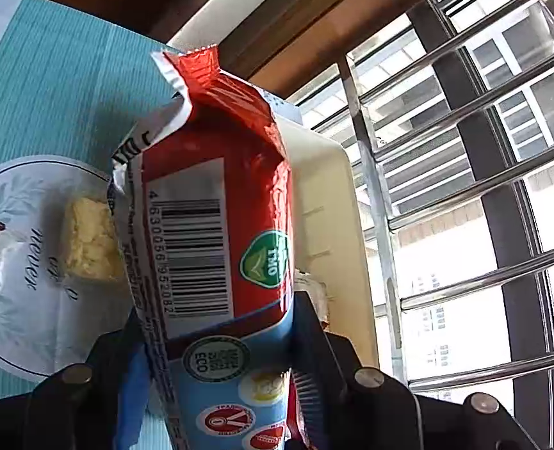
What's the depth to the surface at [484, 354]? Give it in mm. 438 mm
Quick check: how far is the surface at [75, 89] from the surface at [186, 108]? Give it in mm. 354 mm
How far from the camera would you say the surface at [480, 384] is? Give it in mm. 417 mm
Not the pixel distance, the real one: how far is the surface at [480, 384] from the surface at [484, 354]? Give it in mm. 40 mm
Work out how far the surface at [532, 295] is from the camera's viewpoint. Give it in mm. 404 mm
